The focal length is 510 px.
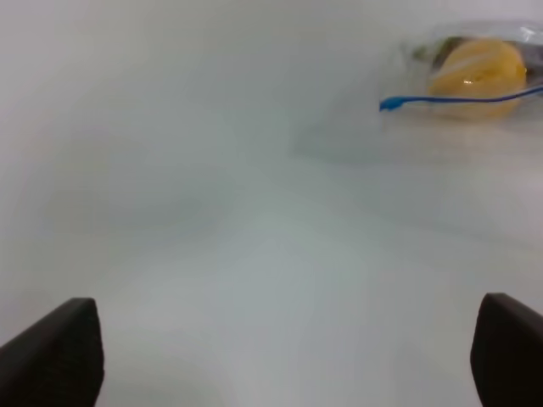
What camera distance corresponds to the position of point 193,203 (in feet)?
1.409

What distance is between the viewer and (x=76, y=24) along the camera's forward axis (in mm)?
553

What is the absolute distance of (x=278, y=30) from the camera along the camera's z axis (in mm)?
560

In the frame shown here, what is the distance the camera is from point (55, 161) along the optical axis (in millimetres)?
447

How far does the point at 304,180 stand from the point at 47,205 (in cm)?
21.4

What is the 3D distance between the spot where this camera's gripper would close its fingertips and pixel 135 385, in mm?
255

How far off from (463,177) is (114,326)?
0.317m

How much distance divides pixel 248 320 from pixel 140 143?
0.196 meters

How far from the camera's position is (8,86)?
19.54 inches

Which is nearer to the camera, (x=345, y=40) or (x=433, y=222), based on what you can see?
(x=433, y=222)

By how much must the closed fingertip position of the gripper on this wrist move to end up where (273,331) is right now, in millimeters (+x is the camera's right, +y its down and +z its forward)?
(-5, 59, 244)

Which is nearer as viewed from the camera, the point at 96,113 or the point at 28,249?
the point at 28,249

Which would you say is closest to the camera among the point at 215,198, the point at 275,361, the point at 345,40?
the point at 275,361

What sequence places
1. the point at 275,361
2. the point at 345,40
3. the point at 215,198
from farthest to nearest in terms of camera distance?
1. the point at 345,40
2. the point at 215,198
3. the point at 275,361

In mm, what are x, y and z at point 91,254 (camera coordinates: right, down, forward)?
(-142, 37, 396)

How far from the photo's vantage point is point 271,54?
1.770ft

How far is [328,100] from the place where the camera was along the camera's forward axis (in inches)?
20.01

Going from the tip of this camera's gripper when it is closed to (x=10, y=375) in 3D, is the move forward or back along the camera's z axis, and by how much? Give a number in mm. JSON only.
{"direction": "back", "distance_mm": 36}

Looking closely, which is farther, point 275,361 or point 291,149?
point 291,149

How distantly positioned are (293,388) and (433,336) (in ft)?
0.359

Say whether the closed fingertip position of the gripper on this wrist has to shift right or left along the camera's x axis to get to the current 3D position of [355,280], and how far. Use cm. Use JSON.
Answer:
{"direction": "right", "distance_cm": 5.8}

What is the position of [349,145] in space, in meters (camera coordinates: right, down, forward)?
(0.069, -0.057, 0.479)

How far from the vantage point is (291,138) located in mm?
479

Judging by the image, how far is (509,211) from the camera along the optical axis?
0.444 metres

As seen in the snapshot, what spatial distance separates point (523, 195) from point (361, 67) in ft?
0.667

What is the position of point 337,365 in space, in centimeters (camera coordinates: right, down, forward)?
(4.2, 11.0, 35.6)

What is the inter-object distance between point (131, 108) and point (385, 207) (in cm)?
25.3
